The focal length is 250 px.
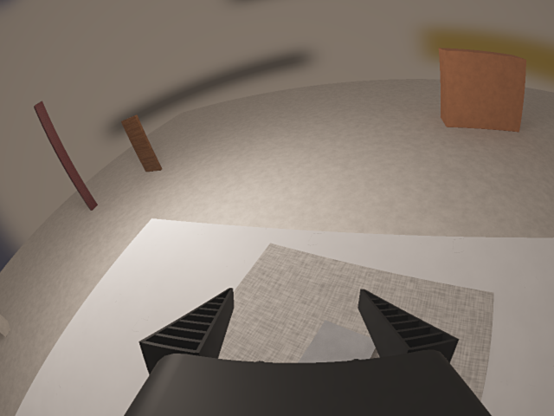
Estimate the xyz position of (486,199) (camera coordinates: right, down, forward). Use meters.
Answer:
(1.212, -0.048, 1.118)

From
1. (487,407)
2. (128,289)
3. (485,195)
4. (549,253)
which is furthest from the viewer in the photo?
(485,195)

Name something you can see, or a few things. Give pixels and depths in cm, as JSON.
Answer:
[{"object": "tile", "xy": [338, 345], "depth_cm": 26.9}]

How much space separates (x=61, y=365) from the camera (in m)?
0.299

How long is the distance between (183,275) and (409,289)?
1.239 ft

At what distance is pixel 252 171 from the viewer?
6.714 feet

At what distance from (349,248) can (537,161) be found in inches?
82.78

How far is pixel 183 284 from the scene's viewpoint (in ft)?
1.364

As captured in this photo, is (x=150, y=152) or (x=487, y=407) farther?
(x=150, y=152)

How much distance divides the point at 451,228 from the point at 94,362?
1421 mm

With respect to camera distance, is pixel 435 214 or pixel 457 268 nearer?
pixel 457 268

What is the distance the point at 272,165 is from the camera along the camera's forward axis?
2042 millimetres

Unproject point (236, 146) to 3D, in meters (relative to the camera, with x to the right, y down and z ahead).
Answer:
(-0.423, -0.638, 2.590)

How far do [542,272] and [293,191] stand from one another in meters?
1.489

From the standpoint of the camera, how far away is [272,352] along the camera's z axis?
0.286 meters

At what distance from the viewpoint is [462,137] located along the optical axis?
1.698 metres

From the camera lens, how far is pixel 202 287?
0.401 metres

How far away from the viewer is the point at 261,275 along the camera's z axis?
1.291ft
